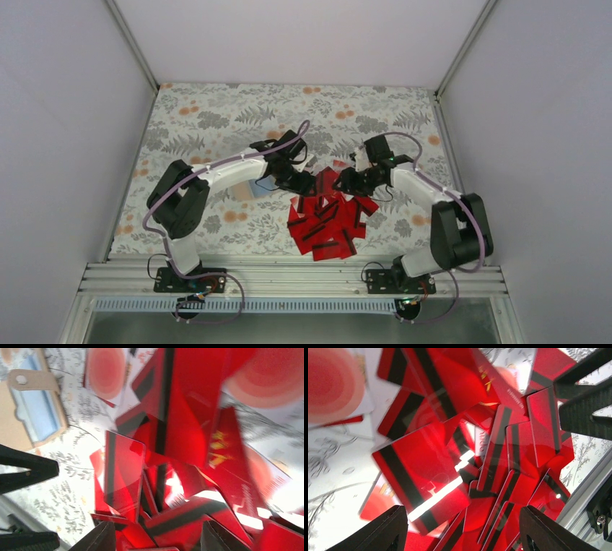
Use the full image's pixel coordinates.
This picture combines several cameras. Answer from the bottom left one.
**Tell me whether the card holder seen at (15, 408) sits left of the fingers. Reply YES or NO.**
YES

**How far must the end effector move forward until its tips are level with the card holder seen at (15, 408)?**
217 mm

